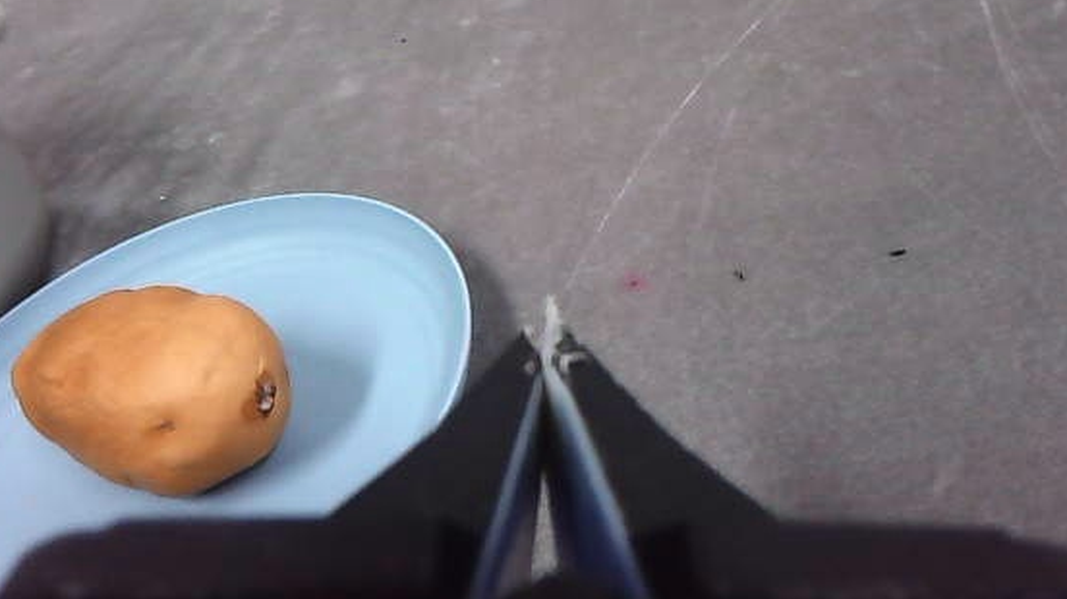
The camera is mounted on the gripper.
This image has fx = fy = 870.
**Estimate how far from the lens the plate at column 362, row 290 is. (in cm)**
The plate at column 362, row 290 sits about 33 cm away.

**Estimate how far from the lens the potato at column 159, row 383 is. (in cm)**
The potato at column 159, row 383 sits about 24 cm away.

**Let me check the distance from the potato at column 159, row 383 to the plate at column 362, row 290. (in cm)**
10 cm or so.

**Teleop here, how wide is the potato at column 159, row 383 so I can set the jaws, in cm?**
Something like 7 cm.

